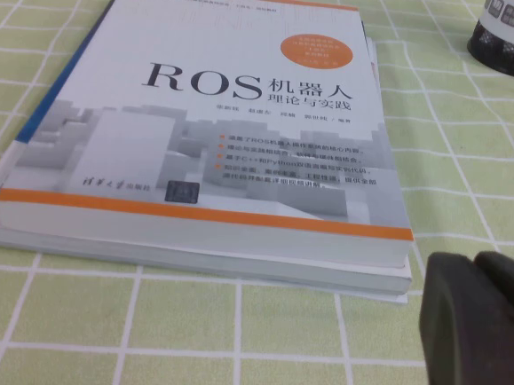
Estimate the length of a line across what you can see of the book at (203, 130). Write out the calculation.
True size: about 20.9 cm
Endpoints: (38, 107), (393, 157)
Size in the image = sqrt((393 - 38)^2 + (157 - 107)^2) = 359 px
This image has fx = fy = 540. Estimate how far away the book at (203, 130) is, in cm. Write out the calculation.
Depth = focal length * true size / size in the image = 540 * 20.9 / 359 = 31.4 cm
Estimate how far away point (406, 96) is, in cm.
40.5
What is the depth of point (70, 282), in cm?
26.1
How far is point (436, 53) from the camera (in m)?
0.459
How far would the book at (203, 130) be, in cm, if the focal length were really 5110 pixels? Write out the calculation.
Depth = focal length * true size / size in the image = 5110 * 20.9 / 359 = 297.5 cm
